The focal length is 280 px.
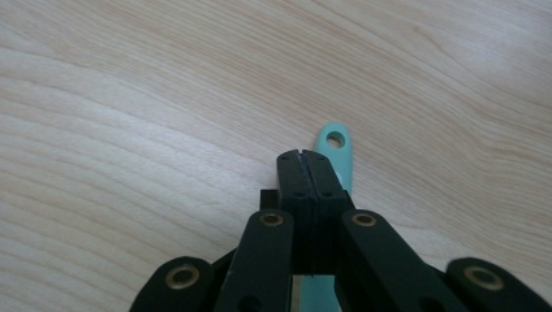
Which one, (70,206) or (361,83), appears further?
(361,83)

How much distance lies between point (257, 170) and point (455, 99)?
0.100 metres

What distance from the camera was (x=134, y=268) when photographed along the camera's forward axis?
104mm

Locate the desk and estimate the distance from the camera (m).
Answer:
(130, 98), 0.124 m

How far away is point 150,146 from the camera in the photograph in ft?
0.388

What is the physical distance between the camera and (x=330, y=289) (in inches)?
3.35

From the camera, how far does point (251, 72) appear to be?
131 mm

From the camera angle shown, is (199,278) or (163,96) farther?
(163,96)

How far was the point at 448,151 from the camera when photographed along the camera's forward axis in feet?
0.413

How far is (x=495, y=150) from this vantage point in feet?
0.418

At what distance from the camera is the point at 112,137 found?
4.65 inches

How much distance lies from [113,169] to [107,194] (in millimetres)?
10

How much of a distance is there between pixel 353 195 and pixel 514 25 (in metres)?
0.131

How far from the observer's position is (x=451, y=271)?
5.6 cm

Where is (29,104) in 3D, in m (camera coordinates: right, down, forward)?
(-0.105, -0.022, 0.120)

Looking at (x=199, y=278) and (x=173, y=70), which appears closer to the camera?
(x=199, y=278)

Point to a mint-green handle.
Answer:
(335, 156)

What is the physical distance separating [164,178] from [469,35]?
16.5cm

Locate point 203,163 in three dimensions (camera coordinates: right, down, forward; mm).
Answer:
(-30, 3, 118)
